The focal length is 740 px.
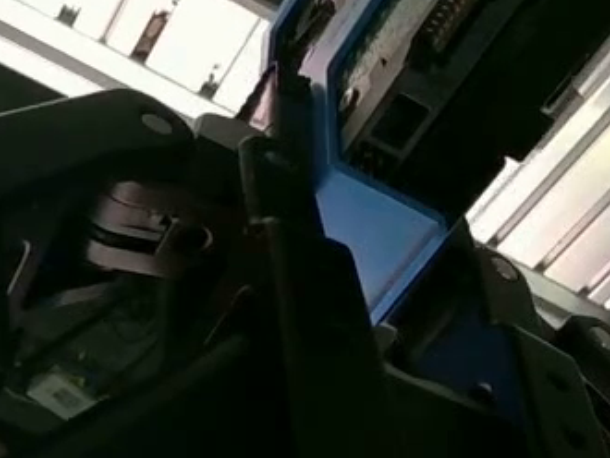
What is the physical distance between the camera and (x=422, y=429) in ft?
0.286

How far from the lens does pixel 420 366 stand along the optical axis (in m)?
0.127

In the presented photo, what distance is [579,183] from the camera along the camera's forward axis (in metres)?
0.434

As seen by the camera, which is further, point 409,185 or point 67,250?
point 409,185

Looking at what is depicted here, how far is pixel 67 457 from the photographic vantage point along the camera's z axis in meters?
0.066

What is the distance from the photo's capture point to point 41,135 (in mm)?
96

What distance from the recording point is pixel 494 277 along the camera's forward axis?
126mm

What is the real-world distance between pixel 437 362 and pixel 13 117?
7.6 centimetres

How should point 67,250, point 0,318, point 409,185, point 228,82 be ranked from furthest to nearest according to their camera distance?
1. point 228,82
2. point 409,185
3. point 67,250
4. point 0,318

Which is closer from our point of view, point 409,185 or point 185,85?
point 409,185

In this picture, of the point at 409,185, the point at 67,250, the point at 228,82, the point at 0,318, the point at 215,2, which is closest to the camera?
the point at 0,318

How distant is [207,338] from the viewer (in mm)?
98

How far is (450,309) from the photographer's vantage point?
0.128 m

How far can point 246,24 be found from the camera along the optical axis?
369 millimetres

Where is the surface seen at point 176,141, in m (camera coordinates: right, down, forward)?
(-0.019, -0.013, 0.109)

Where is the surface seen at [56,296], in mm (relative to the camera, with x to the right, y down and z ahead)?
(-34, 9, 100)

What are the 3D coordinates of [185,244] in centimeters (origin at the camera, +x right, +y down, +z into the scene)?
(-1.8, 0.2, 11.2)

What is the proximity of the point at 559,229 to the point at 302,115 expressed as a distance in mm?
347

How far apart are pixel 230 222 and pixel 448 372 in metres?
0.042

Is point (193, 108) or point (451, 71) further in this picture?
point (193, 108)

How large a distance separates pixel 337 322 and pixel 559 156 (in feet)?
1.208

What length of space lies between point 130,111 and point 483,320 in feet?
0.207

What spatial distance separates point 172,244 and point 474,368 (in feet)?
0.160
